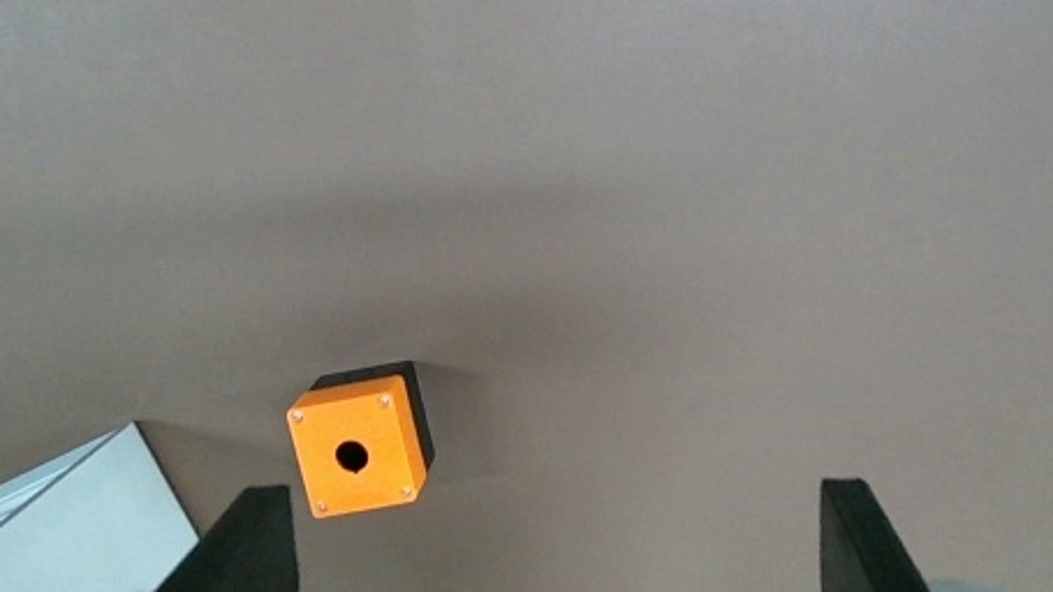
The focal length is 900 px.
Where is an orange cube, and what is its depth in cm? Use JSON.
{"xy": [362, 440], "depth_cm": 58.6}
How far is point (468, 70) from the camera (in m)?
0.617
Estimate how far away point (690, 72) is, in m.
0.615
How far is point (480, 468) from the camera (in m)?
0.656
